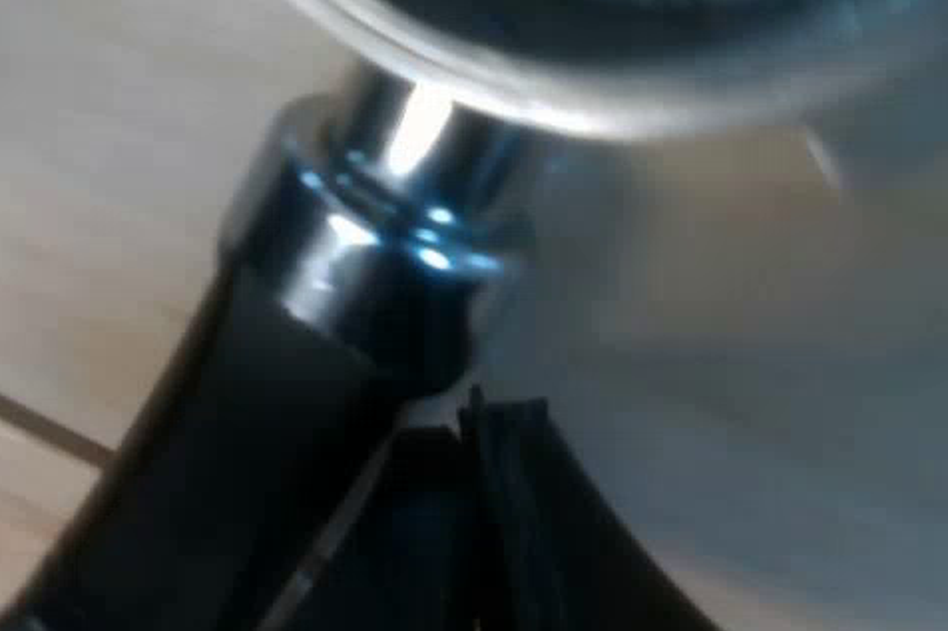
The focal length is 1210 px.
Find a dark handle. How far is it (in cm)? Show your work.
Pixel: (265, 420)
Edge pixels: (98, 488), (272, 601)
Size in the image = √((272 − 98)² + (601 − 488)²) = 207 px
Real size ≈ 2.0 cm
Depth = focal length × real size / size in the image = 1210 × 2.0 / 207 = 11.7 cm
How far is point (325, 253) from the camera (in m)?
0.10
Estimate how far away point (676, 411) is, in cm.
12.2
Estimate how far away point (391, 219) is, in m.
0.10
